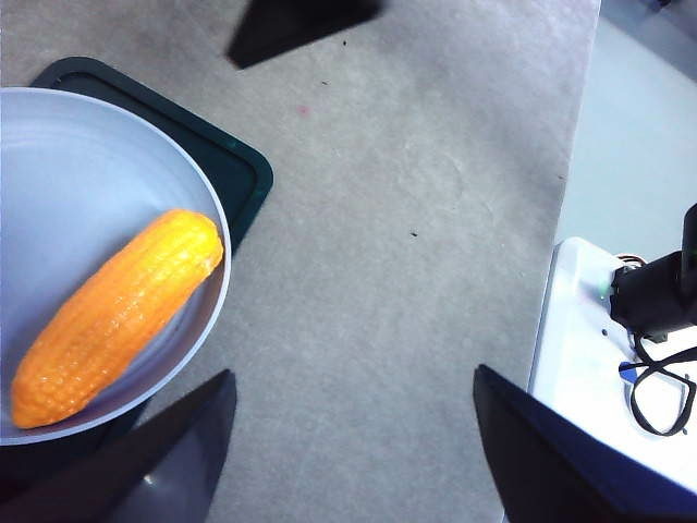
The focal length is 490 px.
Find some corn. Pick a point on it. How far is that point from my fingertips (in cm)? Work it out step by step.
Where the fingertips would meet: at (360, 381), depth ≈ 12.3 cm
Corn: at (95, 335), depth ≈ 25.0 cm
Forward = object depth − fingertip depth = 25.0 − 12.3 = 12.7 cm
Right of the fingertips ≈ -13.2 cm
Down from the fingertips ≈ 0.7 cm
Total distance = √(forward² + right² + down²) = √(12.7² + (-13.2)² + 0.7²) = 18.3 cm
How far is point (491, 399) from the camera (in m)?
0.105
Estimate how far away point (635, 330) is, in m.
0.430
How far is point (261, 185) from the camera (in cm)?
35.5
